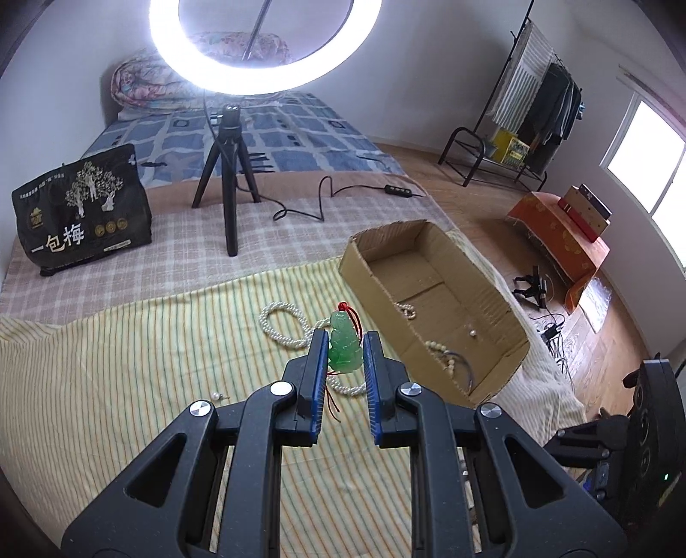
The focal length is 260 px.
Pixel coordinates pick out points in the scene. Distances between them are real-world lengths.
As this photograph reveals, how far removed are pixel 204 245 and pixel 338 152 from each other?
505mm

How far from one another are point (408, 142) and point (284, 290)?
1.961 m

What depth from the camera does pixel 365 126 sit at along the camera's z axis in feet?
5.426

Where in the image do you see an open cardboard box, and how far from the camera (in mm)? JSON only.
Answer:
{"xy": [509, 343], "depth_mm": 327}

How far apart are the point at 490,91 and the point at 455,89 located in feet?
1.420

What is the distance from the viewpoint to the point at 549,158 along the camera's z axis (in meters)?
1.716

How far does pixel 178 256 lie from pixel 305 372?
31.9 cm

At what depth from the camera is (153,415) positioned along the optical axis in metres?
0.179

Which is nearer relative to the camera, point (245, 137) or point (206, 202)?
point (206, 202)

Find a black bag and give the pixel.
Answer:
(81,214)

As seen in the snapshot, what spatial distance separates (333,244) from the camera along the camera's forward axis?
413 mm

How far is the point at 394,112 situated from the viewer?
162.7 cm

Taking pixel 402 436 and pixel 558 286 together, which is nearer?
pixel 402 436

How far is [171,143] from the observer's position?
53.8cm

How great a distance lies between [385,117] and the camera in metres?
1.646

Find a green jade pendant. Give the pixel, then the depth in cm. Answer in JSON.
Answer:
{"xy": [341, 347], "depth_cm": 11.8}

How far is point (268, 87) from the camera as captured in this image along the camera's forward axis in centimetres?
24.8

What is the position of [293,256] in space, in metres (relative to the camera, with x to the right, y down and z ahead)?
(-0.072, -0.020, 0.371)

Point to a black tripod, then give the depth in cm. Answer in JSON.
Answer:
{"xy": [229, 180], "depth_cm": 31.1}

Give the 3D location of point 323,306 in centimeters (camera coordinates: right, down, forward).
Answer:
(-2.5, 4.4, 32.7)

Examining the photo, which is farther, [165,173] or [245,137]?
[245,137]

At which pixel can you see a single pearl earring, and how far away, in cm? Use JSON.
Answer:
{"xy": [215, 395], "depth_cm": 21.6}
